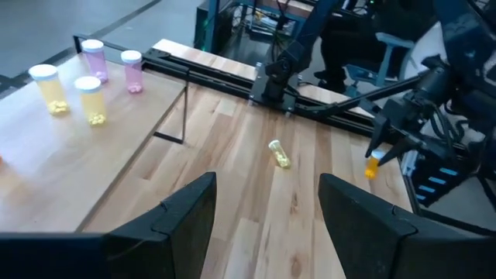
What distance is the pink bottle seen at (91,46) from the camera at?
35.8cm or so.
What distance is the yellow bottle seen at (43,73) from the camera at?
29.6cm or so.
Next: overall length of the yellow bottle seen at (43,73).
That's around 6.6cm.
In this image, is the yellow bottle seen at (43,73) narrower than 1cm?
Nope
